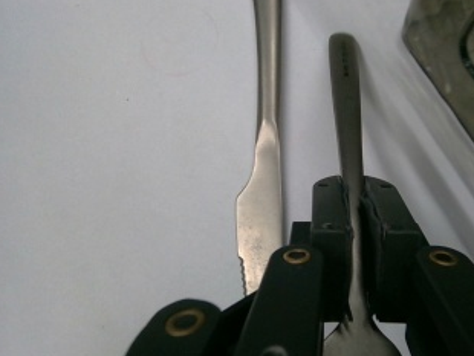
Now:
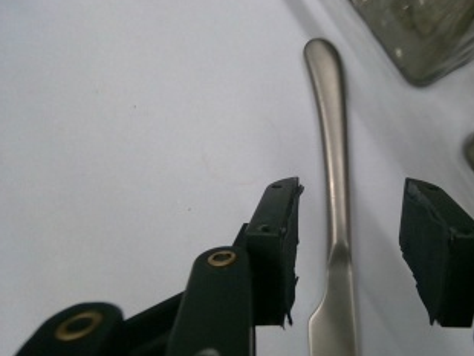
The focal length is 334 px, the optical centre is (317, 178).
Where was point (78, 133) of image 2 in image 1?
[24, 32]
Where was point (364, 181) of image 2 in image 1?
[299, 67]
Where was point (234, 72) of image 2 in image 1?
out of view
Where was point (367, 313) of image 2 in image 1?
[296, 193]
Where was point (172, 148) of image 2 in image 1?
[113, 44]
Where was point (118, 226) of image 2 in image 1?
[61, 117]
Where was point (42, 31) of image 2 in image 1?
out of view
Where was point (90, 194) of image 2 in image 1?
[35, 88]
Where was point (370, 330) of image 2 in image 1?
[299, 209]
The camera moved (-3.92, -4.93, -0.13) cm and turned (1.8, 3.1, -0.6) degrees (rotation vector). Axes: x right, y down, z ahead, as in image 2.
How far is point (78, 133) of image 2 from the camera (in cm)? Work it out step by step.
Match in image 1: (24, 32)
Lens distortion: small
With the camera's turn undone = (24, 32) rotated by (-1.8, -3.1, 0.6) degrees = (-4, 34)
Disparity in y = 34 - 133 = -99 px
Pixels from centre = 34 - 178 = -144 px
Depth = (focal length * move down - pixels from centre * move ahead) / disparity = (334 * (-4.93) - (-144) * (-0.13)) / (-99) = (-1646.62 - 18.72) / (-99) = -1665.34 / (-99) = 16.8 cm
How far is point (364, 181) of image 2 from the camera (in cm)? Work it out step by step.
Match in image 1: (299, 67)
Lens distortion: small
With the camera's turn undone = (299, 67) rotated by (-1.8, -3.1, 0.6) degrees = (282, 78)
Disparity in y = 78 - 181 = -103 px
Pixels from centre = 78 - 178 = -100 px
Depth = (focal length * move down - pixels from centre * move ahead) / disparity = (334 * (-4.93) - (-100) * (-0.13)) / (-103) = (-1646.62 - 13) / (-103) = -1659.62 / (-103) = 16.1 cm
